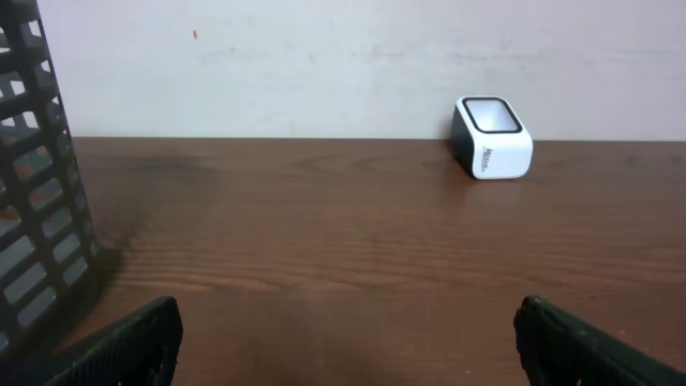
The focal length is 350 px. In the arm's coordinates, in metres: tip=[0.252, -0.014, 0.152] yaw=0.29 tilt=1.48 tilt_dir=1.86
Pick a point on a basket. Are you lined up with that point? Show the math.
Basket: at (39, 183)
Where the gripper would land, going straight down: below the image
Error right in the image ≈ -0.207 m
Error up in the image ≈ 0.141 m
Image right, in the arm's axes = (cos(yaw), sin(yaw)) = (cos(0.29), sin(0.29)) = (0.958, 0.286)
Image up, in the arm's axes = (-sin(yaw), cos(yaw)) = (-0.286, 0.958)
Move = error right · image right + error up · image up = -0.207 · (0.958, 0.286) + 0.141 · (-0.286, 0.958) = (-0.239, 0.076) m
Target = tip + move = (0.252, -0.014) + (-0.239, 0.076) = (0.013, 0.062) m
Length of the move = √((-0.239)² + 0.076²) = 0.251 m
Lined up (within 0.02 m)? 0.251 ≥ 0.02, so no
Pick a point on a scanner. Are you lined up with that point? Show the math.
Scanner: at (493, 136)
Where the gripper would land, going straight down: below the image
Error right in the image ≈ 0.209 m
Error up in the image ≈ 0.388 m
Image right, in the arm's axes = (cos(yaw), sin(yaw)) = (cos(0.29), sin(0.29)) = (0.958, 0.286)
Image up, in the arm's axes = (-sin(yaw), cos(yaw)) = (-0.286, 0.958)
Move = error right · image right + error up · image up = 0.209 · (0.958, 0.286) + 0.388 · (-0.286, 0.958) = (0.089, 0.431) m
Target = tip + move = (0.252, -0.014) + (0.089, 0.431) = (0.341, 0.417) m
Length of the move = √(0.089² + 0.431²) = 0.440 m
Lined up (within 0.02 m)? 0.440 ≥ 0.02, so no
